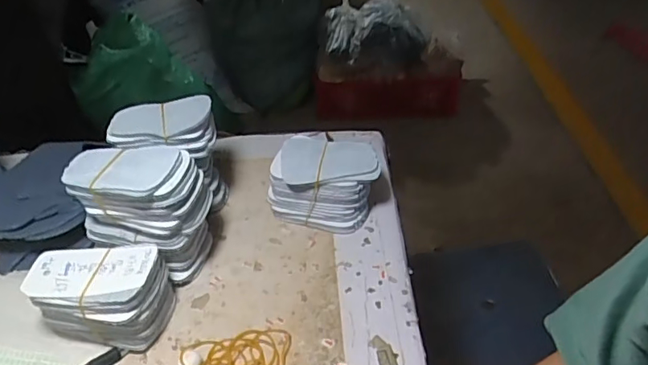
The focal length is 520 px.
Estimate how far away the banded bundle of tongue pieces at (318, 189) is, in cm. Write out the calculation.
Edge pixels: (269, 173), (381, 173)
True span ≈ 11.8 cm
Span in pixels = 381 − 269 = 112 px
Distance from the camera = focal length × true span / span in pixels = 520 × 11.8 / 112 = 54.8 cm
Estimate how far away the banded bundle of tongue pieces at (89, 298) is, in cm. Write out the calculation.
Edge pixels: (20, 291), (174, 291)
True span ≈ 13.2 cm
Span in pixels = 174 − 20 = 154 px
Distance from the camera = focal length × true span / span in pixels = 520 × 13.2 / 154 = 44.6 cm
